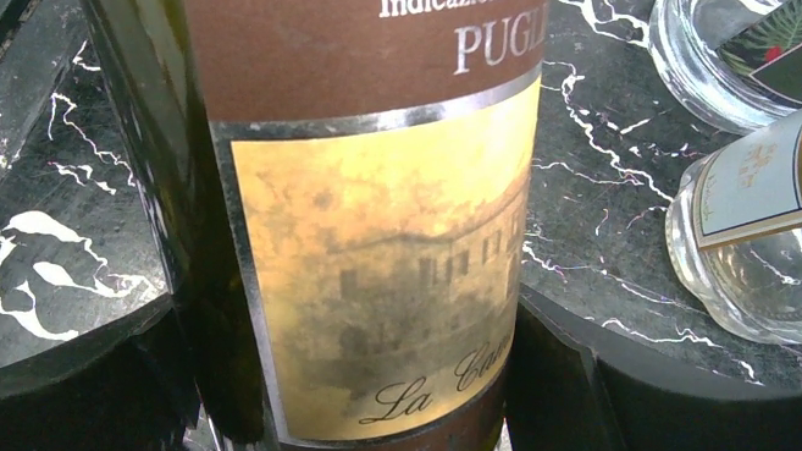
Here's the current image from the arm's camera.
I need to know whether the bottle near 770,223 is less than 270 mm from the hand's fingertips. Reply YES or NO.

YES

